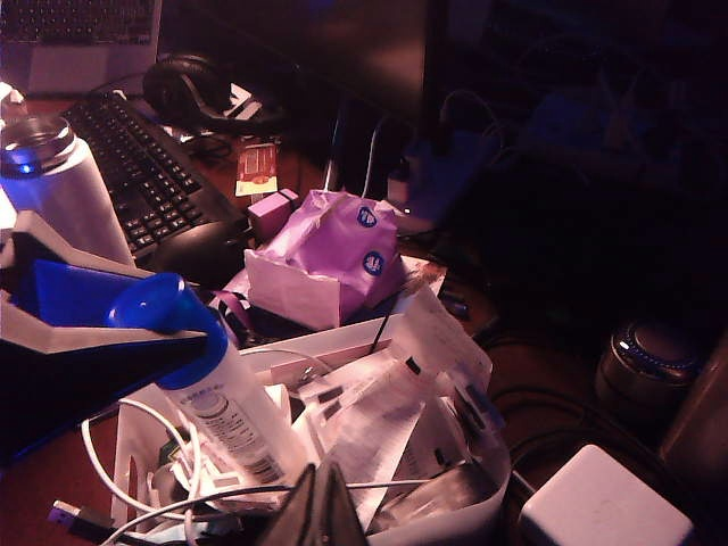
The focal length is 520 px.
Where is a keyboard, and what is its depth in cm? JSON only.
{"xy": [163, 198], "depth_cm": 60.4}
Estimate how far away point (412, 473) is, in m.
0.329
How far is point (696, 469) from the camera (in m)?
0.351
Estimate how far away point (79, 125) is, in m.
0.761
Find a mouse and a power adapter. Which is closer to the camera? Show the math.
Mouse: at (206, 253), depth ≈ 52.0 cm
Power adapter: at (593, 503), depth ≈ 33.6 cm
Comparison: 33.6 < 52.0
Closer: power adapter
